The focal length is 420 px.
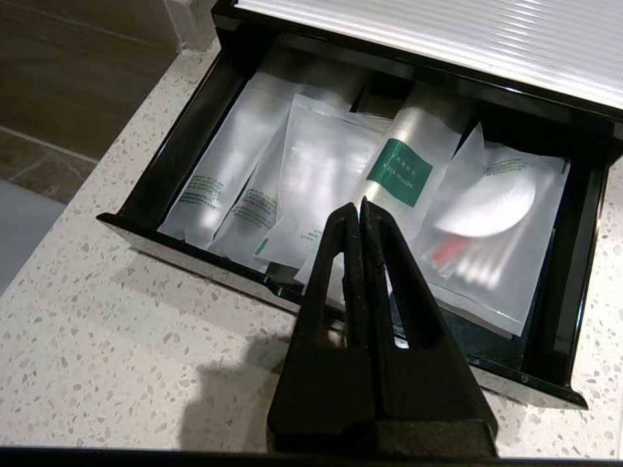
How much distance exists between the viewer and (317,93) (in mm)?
235

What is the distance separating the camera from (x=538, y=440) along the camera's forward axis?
7.39 inches

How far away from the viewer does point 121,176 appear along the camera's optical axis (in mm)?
259

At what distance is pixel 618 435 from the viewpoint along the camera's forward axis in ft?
0.62

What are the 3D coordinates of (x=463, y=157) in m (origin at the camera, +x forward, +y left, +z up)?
(0.218, -0.080, 0.039)

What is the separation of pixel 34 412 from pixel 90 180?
13.0 centimetres

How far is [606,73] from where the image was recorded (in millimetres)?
191

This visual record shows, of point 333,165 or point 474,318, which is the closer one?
point 474,318

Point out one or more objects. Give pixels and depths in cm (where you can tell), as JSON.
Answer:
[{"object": "drawer", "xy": [164, 161], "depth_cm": 21.0}, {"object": "green band label", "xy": [405, 166]}, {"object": "flat translucent packet", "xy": [492, 227], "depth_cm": 20.6}]

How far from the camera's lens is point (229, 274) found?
18.3cm

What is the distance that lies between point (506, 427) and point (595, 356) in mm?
60

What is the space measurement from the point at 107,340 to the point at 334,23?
19.7cm

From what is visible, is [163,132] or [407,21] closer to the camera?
[407,21]

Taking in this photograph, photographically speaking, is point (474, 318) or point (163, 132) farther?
point (163, 132)

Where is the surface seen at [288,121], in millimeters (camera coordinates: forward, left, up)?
(223, 12, 59)

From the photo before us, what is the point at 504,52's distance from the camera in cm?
19.8

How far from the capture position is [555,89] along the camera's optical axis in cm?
18.7
